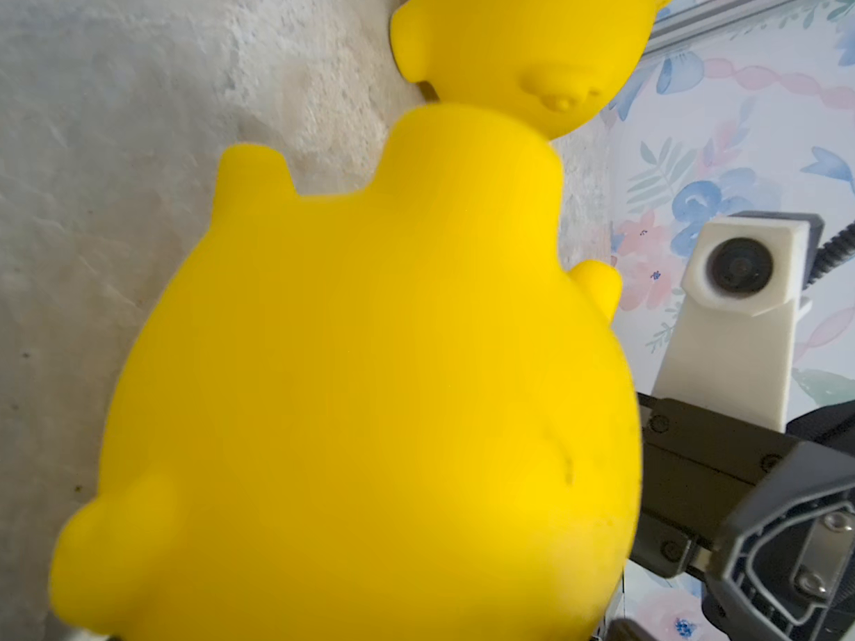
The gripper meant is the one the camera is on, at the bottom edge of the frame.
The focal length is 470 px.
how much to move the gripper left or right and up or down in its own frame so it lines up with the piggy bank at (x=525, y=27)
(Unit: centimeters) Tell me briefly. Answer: Go 5 cm to the right and 12 cm up.
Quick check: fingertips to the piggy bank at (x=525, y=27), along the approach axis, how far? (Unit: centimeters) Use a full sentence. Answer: The piggy bank at (x=525, y=27) lies ahead of the gripper tips, along the gripper axis, by 15 cm.
